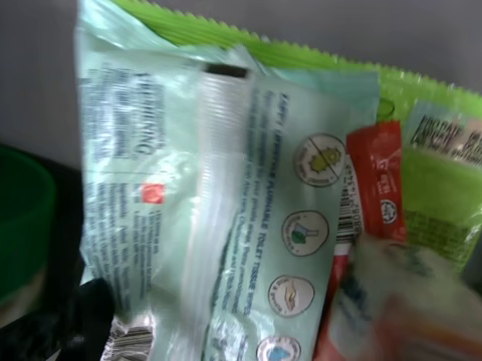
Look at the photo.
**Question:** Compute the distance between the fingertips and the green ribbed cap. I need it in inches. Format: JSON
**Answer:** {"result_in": 3.6}

